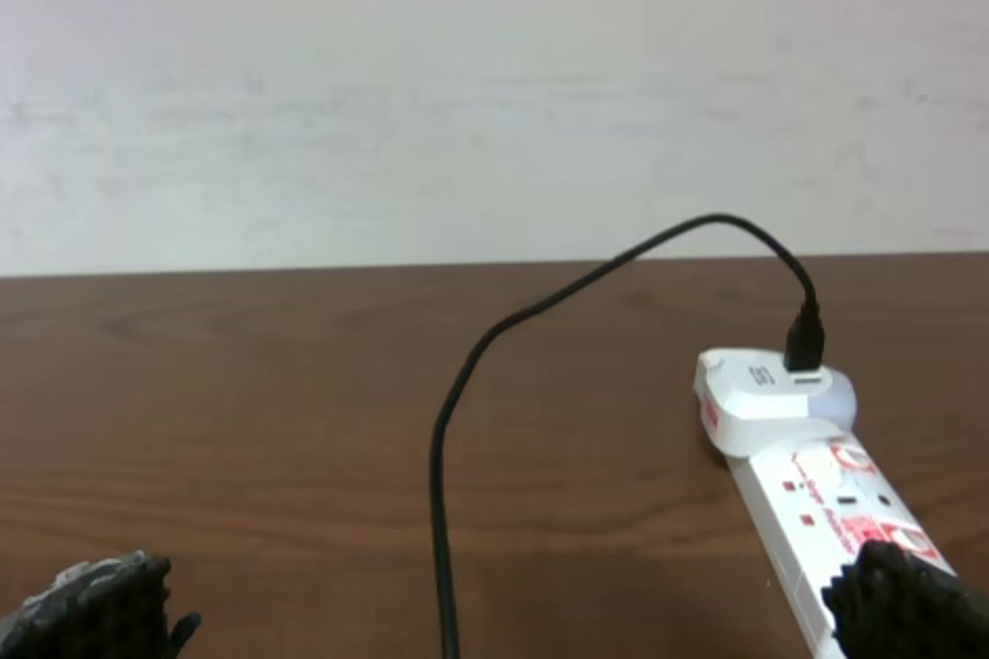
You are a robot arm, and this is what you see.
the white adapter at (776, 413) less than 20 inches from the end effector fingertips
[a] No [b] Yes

[b] Yes

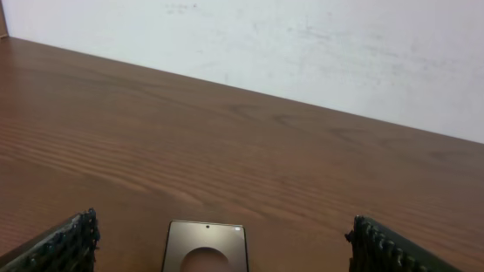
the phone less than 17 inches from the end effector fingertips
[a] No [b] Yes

[b] Yes

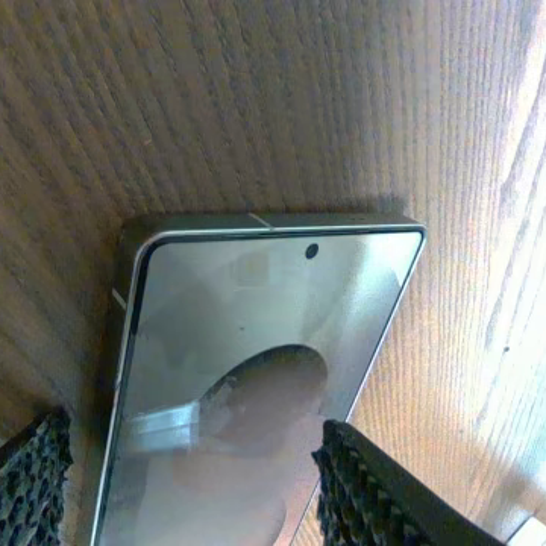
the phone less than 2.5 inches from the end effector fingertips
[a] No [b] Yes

[b] Yes

